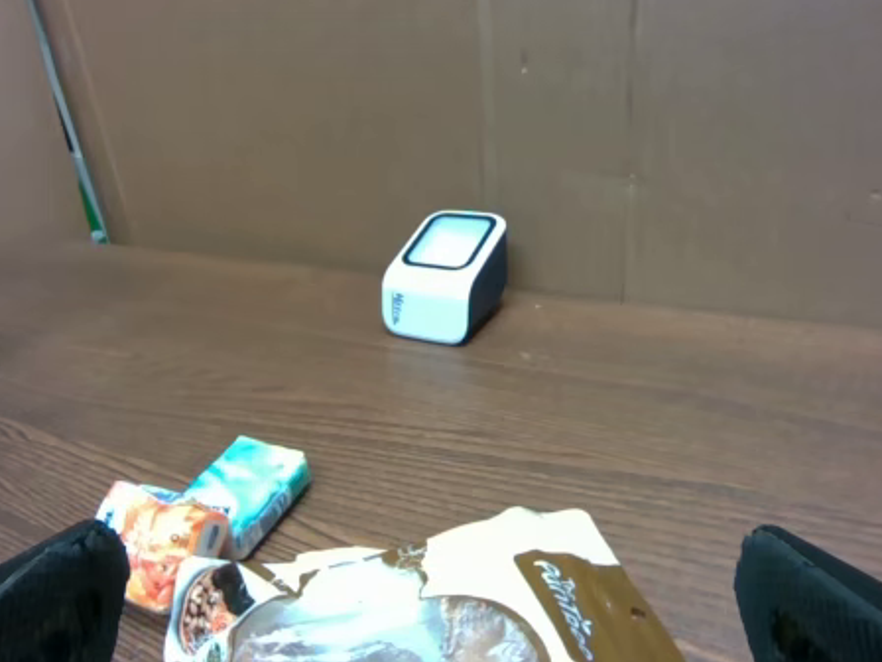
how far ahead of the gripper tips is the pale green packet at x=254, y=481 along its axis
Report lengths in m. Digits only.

0.230

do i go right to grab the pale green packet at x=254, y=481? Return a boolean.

false

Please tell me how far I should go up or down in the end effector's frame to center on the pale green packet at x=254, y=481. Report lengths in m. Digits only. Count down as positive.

0.171

